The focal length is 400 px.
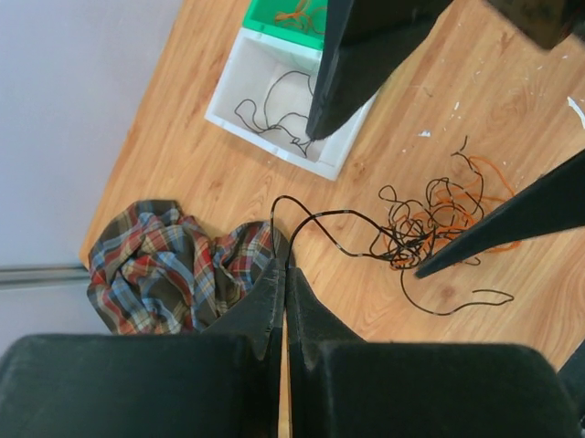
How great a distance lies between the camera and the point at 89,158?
677mm

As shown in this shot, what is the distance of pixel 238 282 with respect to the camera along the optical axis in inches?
20.17

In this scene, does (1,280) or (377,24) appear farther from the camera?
(1,280)

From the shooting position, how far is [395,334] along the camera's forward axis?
0.437m

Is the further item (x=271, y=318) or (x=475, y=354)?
(x=271, y=318)

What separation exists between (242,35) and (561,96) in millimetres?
348

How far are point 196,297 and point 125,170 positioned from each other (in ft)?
1.073

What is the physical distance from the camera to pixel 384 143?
459mm

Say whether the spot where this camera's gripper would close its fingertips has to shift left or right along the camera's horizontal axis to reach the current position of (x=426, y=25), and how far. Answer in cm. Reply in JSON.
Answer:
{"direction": "right", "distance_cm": 5.1}

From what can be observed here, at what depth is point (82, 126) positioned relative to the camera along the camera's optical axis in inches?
25.22

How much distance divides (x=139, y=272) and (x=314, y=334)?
0.519 metres

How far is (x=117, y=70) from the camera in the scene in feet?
2.083

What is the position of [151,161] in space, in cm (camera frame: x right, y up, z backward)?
(-24.0, 9.7, -66.6)

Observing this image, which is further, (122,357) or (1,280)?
(1,280)

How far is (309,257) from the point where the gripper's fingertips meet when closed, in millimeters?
351

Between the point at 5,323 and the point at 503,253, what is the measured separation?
684 mm

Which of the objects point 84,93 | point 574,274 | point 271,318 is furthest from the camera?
point 84,93

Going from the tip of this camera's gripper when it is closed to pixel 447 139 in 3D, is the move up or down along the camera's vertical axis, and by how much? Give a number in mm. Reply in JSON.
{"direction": "up", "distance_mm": 105}

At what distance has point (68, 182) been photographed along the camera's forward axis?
67.1 centimetres

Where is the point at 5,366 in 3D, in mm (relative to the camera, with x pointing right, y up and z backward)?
(-24, -13, -33)

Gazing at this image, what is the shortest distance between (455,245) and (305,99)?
0.424 meters

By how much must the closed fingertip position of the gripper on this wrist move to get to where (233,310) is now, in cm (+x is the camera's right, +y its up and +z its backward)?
(-1.2, -0.3, 5.2)

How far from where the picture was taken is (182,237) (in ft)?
1.782

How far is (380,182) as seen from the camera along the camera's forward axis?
458 millimetres

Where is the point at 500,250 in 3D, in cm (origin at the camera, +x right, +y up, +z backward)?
(20.5, -3.1, -38.9)

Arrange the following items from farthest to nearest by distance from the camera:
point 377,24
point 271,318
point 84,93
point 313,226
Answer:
point 84,93, point 313,226, point 377,24, point 271,318
